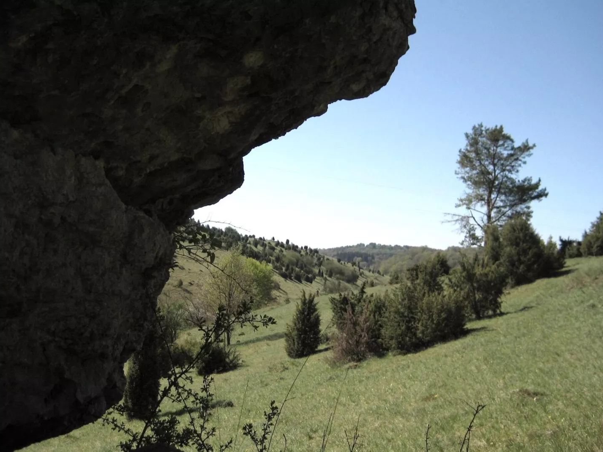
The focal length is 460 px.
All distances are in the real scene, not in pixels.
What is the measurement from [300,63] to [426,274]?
68.0 feet

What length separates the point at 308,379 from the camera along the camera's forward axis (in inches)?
624

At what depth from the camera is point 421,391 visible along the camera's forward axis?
1042cm

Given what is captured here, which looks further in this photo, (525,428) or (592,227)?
(592,227)

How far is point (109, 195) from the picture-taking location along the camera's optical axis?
2894 millimetres

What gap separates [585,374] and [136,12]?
9282mm

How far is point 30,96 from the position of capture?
238 cm

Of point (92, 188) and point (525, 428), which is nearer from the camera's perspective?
point (92, 188)

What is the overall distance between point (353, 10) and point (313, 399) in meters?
11.3

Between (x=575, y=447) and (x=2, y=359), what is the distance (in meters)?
5.94

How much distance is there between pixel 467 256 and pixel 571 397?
1525 cm

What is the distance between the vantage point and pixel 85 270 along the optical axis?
2.76 metres

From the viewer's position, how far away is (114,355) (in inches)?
118

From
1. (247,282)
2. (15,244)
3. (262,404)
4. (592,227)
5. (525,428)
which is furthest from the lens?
(592,227)

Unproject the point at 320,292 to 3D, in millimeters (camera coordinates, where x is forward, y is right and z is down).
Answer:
(56565, 2334, 8137)

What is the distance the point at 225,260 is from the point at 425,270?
435 inches

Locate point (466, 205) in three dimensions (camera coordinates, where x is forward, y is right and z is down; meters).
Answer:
(34.98, 12.55, -1.59)

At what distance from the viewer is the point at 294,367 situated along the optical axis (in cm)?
1926

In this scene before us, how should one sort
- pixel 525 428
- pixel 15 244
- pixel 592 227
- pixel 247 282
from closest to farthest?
pixel 15 244 < pixel 525 428 < pixel 247 282 < pixel 592 227

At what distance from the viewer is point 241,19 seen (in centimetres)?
260

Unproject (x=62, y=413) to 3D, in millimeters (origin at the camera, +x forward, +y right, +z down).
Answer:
(2637, -1351, 1062)

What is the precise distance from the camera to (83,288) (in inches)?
108
